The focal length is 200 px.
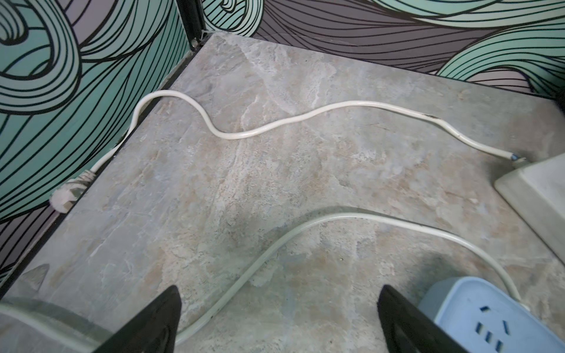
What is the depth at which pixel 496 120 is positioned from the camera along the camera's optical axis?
27.4 centimetres

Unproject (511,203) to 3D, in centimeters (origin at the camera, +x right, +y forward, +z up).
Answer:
(24.6, 20.8, -2.2)

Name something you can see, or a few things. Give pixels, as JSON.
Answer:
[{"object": "white cord", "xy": [275, 123]}]

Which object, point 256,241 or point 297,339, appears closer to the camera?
point 297,339

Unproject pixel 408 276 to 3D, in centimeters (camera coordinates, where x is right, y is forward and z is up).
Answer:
(11.2, 17.0, -7.7)

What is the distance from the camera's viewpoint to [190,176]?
0.22 meters

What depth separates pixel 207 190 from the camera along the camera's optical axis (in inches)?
8.34

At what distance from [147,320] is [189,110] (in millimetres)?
256

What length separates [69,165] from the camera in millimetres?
224

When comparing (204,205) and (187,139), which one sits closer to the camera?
(204,205)

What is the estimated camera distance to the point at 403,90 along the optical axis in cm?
30.1

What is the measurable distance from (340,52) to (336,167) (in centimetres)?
25.0

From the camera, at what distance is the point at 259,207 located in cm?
20.3

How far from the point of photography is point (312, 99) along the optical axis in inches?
11.32

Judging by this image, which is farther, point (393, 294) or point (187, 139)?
point (187, 139)

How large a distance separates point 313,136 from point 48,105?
0.28 metres

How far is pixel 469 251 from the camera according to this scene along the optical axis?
0.602ft

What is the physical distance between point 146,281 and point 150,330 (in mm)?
123
